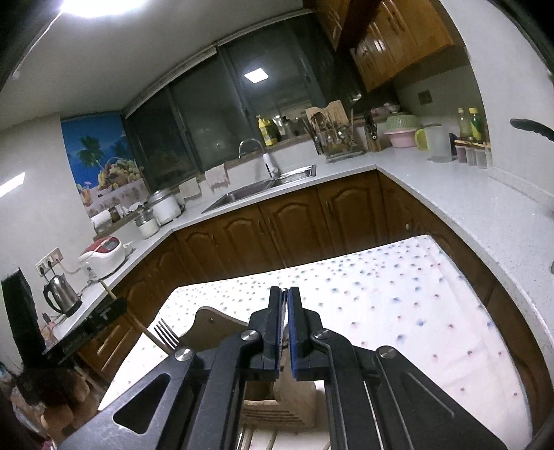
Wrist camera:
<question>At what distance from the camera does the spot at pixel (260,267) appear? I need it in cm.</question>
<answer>approximately 143.5 centimeters</answer>
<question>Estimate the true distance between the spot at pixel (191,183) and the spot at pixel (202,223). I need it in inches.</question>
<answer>approximately 26.6 inches</answer>
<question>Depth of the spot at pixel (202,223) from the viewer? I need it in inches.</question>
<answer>approximately 53.4 inches</answer>
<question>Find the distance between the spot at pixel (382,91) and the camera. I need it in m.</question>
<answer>approximately 1.312 meters</answer>
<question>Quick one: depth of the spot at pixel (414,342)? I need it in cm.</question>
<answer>approximately 23.9 centimeters</answer>
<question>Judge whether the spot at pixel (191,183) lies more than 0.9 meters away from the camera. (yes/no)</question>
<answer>yes</answer>
